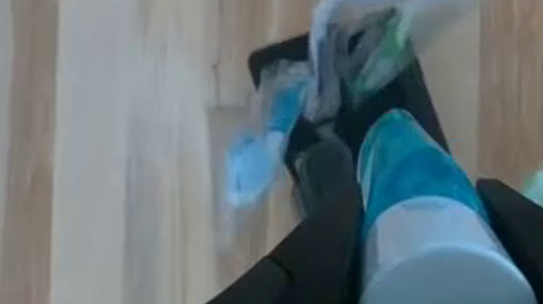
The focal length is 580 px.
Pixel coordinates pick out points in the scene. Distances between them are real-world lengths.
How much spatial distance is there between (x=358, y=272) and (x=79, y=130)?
0.328 m

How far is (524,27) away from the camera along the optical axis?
341 millimetres

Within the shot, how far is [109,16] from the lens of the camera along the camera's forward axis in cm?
37.1

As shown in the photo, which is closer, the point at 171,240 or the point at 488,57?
the point at 488,57

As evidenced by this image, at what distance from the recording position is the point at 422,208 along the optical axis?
0.080m

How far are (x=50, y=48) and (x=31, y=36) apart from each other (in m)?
0.014

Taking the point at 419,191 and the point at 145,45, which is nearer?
the point at 419,191

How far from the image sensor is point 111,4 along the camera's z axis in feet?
1.215

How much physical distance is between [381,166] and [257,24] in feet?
0.874

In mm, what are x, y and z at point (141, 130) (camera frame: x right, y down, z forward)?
(-78, -14, 374)

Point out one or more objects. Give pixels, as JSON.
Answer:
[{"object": "holder", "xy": [330, 84]}]

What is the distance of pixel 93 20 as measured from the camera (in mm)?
372

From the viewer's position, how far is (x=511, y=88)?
345mm

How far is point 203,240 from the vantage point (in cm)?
37.5

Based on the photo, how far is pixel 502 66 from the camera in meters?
0.345

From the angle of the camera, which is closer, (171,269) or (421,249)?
(421,249)

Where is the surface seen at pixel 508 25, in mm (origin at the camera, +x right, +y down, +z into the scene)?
(150, -80, 343)
